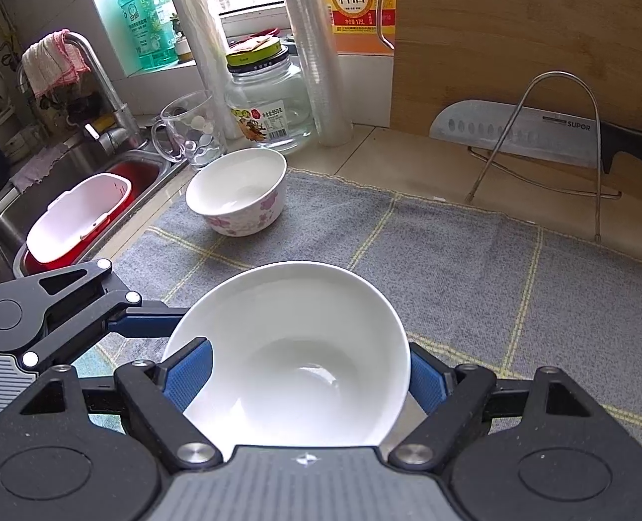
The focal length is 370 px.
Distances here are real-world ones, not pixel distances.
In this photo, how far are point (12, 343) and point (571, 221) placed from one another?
437mm

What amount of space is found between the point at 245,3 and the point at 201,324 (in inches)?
27.32

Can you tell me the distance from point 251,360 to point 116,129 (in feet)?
2.09

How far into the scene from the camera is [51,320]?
13.5cm

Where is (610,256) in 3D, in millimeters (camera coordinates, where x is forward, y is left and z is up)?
(274, -277, 3)

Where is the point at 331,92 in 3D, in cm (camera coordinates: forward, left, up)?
(42.5, -1.4, 20.7)

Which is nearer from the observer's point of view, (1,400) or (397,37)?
(1,400)

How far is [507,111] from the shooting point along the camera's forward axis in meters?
0.29

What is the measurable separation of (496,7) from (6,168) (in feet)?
4.02

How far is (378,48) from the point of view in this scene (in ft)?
1.33

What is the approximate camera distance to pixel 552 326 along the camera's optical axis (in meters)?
0.25

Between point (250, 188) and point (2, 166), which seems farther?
point (2, 166)

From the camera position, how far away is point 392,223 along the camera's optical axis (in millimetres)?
354

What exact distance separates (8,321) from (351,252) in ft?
0.92

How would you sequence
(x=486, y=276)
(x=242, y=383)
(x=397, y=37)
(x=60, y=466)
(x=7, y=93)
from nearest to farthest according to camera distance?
(x=60, y=466) → (x=242, y=383) → (x=486, y=276) → (x=397, y=37) → (x=7, y=93)

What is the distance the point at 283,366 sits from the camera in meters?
0.16

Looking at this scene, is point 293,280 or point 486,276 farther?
point 486,276

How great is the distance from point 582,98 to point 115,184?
26.25 inches

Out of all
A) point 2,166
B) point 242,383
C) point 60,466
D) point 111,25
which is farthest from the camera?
point 2,166

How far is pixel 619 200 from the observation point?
315 mm

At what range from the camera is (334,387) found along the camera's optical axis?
150 millimetres

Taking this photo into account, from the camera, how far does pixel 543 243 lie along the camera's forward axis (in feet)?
0.99

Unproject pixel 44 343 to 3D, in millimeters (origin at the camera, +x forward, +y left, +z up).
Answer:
(121, 116, -36)
